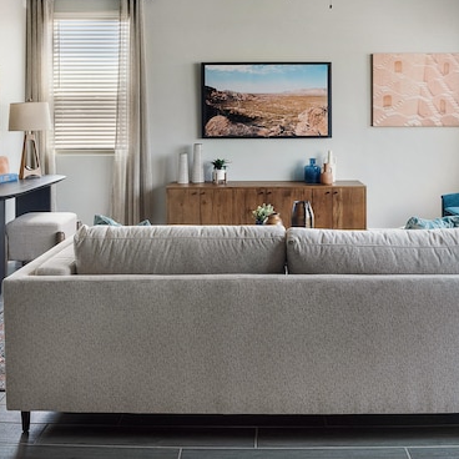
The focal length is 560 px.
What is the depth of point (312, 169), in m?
5.824
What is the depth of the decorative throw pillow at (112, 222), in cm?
285.0
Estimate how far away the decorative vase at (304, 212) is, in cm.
377.9
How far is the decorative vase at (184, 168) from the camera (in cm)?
580.9
